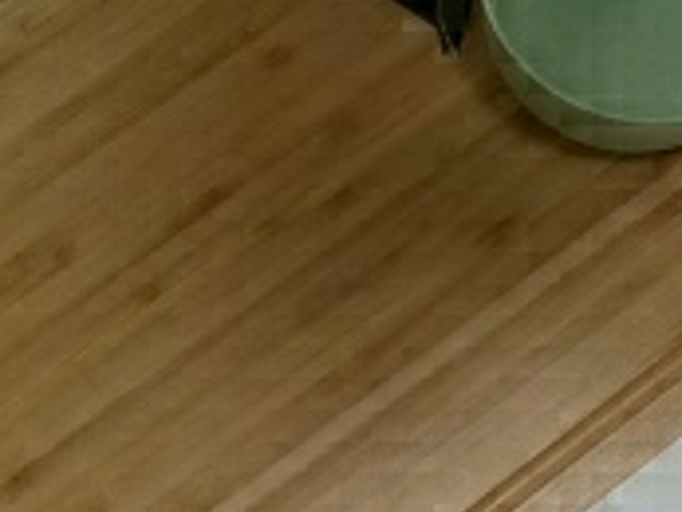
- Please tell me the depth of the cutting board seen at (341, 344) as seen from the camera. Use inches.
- around 17.0 inches
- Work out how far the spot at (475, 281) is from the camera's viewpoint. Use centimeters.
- around 43.3 centimeters
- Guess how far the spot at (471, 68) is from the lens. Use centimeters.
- around 44.8 centimeters
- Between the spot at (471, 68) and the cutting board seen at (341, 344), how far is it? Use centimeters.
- around 11.3 centimeters
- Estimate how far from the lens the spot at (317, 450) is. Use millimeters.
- around 425 millimeters
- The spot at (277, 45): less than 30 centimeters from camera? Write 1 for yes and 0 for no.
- 0
